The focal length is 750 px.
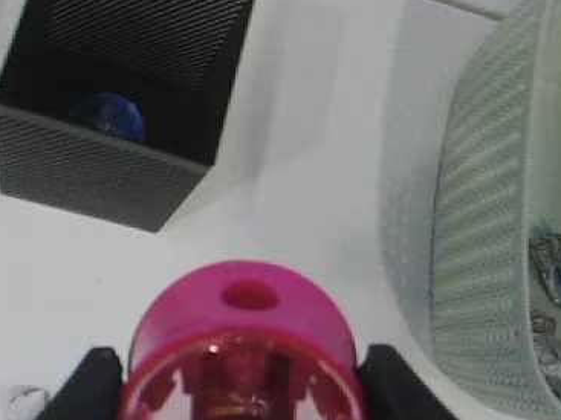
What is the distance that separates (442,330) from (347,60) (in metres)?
0.145

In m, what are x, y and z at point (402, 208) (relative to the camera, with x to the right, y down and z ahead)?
(0.061, -0.001, 0.380)

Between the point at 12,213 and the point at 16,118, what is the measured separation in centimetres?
10.0

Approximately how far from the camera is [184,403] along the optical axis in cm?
10.5

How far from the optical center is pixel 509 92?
32.4 cm

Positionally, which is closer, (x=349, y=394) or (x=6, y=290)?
(x=349, y=394)

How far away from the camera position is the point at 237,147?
1.178ft

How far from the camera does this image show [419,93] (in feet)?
1.312

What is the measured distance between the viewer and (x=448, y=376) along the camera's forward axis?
1.190ft

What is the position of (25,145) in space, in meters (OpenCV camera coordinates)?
(-0.086, -0.022, 0.250)

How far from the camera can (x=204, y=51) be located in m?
0.306

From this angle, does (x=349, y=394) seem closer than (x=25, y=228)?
Yes

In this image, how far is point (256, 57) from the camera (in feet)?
1.228

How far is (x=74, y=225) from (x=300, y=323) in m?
0.239

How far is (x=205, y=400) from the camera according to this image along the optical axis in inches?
4.14

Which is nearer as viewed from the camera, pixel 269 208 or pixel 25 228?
pixel 25 228

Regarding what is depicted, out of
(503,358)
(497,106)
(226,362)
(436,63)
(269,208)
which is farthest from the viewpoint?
(436,63)

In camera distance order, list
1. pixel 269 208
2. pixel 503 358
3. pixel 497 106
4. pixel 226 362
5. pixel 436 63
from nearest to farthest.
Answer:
pixel 226 362, pixel 503 358, pixel 497 106, pixel 269 208, pixel 436 63

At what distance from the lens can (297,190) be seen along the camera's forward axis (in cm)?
36.4

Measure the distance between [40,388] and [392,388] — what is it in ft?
0.784

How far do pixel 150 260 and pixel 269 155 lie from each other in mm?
79

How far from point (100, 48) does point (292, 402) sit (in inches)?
9.75

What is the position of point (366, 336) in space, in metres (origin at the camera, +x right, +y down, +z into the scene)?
(0.040, 0.060, 0.357)
